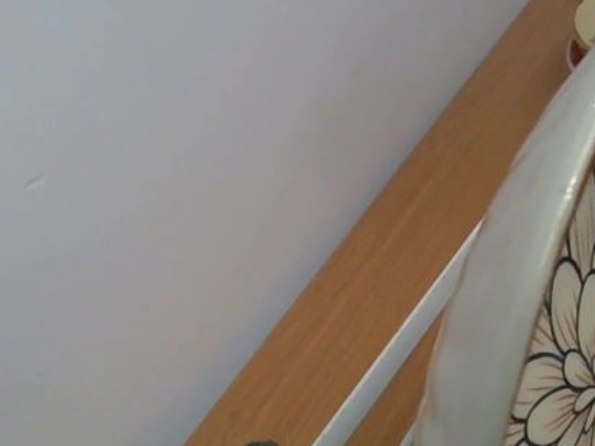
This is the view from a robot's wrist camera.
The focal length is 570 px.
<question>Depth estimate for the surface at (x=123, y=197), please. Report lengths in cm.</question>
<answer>39.1 cm.</answer>
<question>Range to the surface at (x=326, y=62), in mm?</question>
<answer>494 mm.</answer>
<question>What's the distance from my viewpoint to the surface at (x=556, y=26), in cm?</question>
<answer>58.7 cm.</answer>
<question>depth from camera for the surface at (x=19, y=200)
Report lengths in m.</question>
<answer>0.353 m.</answer>
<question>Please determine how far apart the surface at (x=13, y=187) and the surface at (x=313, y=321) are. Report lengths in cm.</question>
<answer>21.7 cm.</answer>
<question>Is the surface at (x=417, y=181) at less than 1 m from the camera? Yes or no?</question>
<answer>Yes.</answer>
